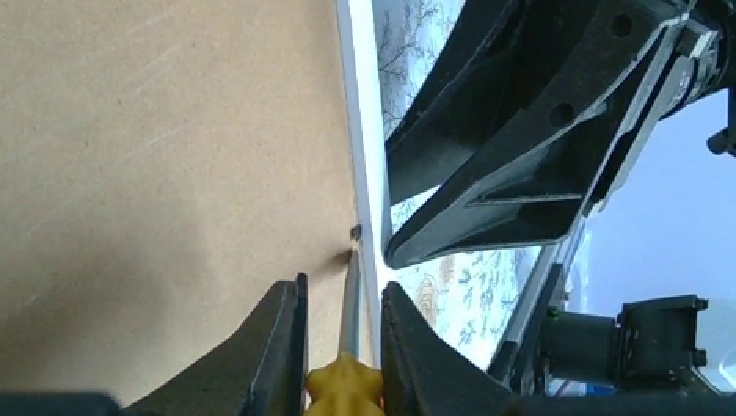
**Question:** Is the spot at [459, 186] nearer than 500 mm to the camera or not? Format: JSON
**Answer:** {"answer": true}

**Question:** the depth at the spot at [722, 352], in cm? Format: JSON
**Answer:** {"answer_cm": 52.1}

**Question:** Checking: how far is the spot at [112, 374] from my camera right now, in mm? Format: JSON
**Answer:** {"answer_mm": 133}

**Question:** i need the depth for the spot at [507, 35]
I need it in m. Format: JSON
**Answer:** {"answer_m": 0.252}

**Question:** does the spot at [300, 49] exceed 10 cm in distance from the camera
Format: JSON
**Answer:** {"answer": true}

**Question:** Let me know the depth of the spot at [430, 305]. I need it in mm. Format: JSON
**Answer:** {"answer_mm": 371}

